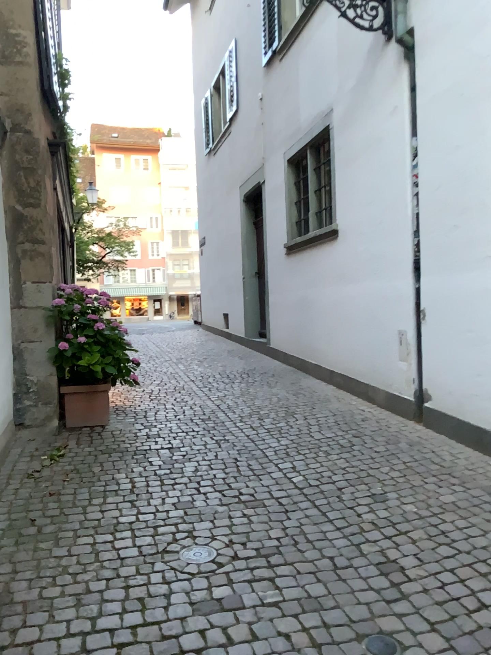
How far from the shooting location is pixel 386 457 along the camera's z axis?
3.92 meters

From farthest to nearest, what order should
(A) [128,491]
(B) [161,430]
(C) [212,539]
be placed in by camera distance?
(B) [161,430]
(A) [128,491]
(C) [212,539]

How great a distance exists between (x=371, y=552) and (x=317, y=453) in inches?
58.5

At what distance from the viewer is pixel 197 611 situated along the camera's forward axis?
7.23ft

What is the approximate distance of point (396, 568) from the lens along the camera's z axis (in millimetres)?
2527

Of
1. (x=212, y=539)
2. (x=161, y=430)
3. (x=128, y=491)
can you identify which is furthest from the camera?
(x=161, y=430)

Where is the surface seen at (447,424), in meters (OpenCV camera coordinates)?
(1.62, 0.83, 4.33)

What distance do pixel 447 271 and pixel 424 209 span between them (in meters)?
0.53

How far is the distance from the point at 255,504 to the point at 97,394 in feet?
6.92

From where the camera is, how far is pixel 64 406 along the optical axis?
16.0 feet

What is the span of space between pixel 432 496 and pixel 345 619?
1.30 m

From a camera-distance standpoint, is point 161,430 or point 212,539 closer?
point 212,539

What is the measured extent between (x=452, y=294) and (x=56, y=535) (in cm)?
326

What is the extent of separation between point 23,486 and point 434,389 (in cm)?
320

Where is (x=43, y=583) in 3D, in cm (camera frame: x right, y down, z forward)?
(-89, 117, 241)

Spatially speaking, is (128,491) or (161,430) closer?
(128,491)

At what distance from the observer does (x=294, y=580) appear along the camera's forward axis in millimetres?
2434

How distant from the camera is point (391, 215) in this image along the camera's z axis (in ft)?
15.9

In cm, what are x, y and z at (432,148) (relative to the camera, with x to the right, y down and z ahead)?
(146, -133, 421)

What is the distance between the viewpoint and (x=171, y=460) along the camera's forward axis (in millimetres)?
4035

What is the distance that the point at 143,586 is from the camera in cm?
239

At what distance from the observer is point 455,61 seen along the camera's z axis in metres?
3.96
